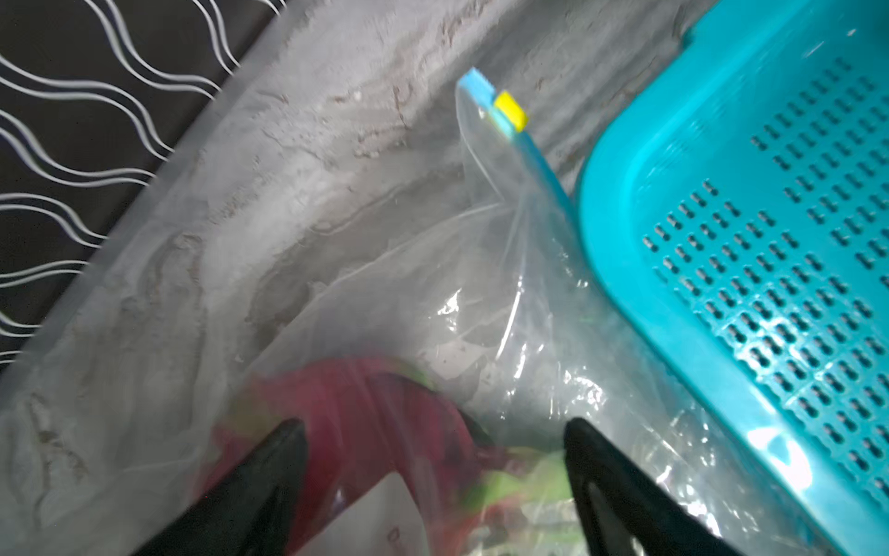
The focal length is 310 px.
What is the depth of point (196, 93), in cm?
23.3
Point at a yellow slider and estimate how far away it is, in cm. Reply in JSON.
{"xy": [510, 109], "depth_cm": 11.0}
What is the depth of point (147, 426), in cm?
19.9
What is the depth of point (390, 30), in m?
0.211
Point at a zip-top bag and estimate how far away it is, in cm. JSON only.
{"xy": [480, 298], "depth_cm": 18.6}
